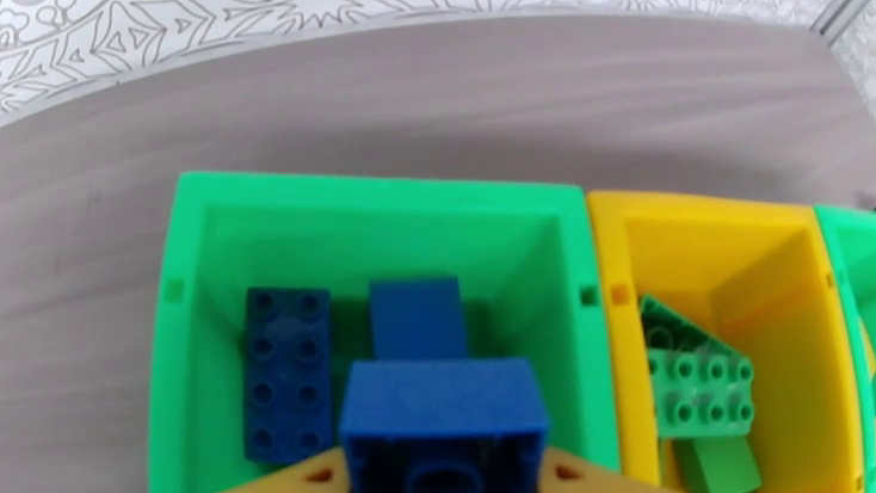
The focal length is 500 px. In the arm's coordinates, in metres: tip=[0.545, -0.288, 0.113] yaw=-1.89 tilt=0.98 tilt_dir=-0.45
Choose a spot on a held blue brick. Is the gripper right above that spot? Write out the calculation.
Held blue brick: pixel (444, 420)
Going straight down, the gripper lands at: (444, 475)
Error right in the picture ≈ -0.005 m
Error up in the picture ≈ 0.009 m
Picture right, in the arm's axes = (cos(yaw), sin(yaw)) = (cos(-1.89), sin(-1.89)) = (-0.314, -0.949)
Picture up, in the arm's axes = (-sin(yaw), cos(yaw)) = (0.949, -0.314)
Move = error right × picture right + error up × picture up = -0.005 × (-0.314, -0.949) + 0.009 × (0.949, -0.314) = (0.010, 0.002) m
Target = tip + move = (0.545, -0.288) + (0.010, 0.002) = (0.555, -0.286) m
Distance to move = √(0.010² + 0.002²) = 0.010 m
Lined up (within 0.02 m)? 0.010 < 0.02, so yes
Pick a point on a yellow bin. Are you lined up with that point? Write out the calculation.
Yellow bin: pixel (697, 217)
Going straight down, the gripper lands at: (444, 475)
Error right in the picture ≈ 0.092 m
Error up in the picture ≈ 0.075 m
Picture right, in the arm's axes = (cos(yaw), sin(yaw)) = (cos(-1.89), sin(-1.89)) = (-0.314, -0.949)
Picture up, in the arm's axes = (-sin(yaw), cos(yaw)) = (0.949, -0.314)
Move = error right × picture right + error up × picture up = 0.092 × (-0.314, -0.949) + 0.075 × (0.949, -0.314) = (0.042, -0.111) m
Target = tip + move = (0.545, -0.288) + (0.042, -0.111) = (0.587, -0.399) m
Distance to move = √(0.042² + (-0.111)²) = 0.119 m
Lined up (within 0.02 m)? 0.119 ≥ 0.02, so no
